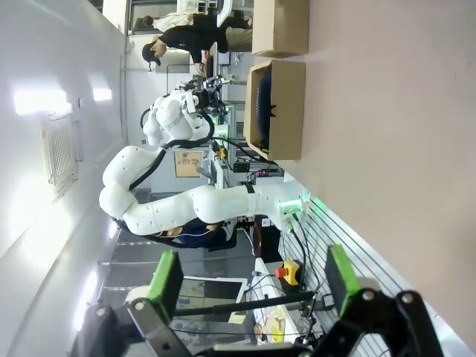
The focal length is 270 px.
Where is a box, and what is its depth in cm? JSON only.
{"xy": [288, 74], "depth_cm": 57.9}
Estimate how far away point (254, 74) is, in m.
0.734
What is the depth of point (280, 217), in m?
0.947
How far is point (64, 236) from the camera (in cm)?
262.6
